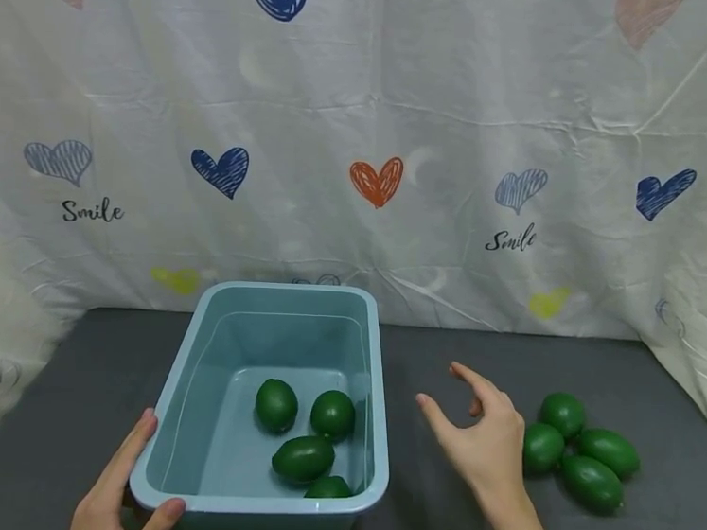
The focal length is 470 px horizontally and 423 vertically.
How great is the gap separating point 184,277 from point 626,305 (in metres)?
0.71

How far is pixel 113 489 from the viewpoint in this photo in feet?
1.29

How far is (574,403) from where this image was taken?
0.66m

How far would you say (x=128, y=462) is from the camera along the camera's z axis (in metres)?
0.41

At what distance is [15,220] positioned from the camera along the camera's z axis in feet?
2.09

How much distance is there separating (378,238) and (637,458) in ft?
1.53

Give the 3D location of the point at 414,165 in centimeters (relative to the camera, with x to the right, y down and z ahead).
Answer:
(8.0, -14.5, 61.2)

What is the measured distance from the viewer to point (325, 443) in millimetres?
588

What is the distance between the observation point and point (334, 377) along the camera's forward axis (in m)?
0.72

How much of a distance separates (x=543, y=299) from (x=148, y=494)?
0.63m

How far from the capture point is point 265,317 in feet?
2.24

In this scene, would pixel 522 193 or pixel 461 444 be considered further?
pixel 522 193

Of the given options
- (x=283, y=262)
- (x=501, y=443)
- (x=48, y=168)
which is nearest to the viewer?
(x=501, y=443)

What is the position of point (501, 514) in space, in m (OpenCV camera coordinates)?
(0.133, 0.246, 0.422)

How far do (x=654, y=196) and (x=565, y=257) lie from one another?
148 mm

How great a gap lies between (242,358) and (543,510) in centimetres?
45.3

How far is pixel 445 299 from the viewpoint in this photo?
78.7 centimetres

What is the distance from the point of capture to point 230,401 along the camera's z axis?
25.63 inches

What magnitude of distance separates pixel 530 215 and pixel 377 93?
0.954 ft

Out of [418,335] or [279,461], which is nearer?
[279,461]

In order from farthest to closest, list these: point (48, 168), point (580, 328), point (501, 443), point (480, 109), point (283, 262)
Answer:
point (580, 328)
point (283, 262)
point (48, 168)
point (480, 109)
point (501, 443)

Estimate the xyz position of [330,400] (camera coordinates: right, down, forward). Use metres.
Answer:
(-0.030, 0.199, 0.624)
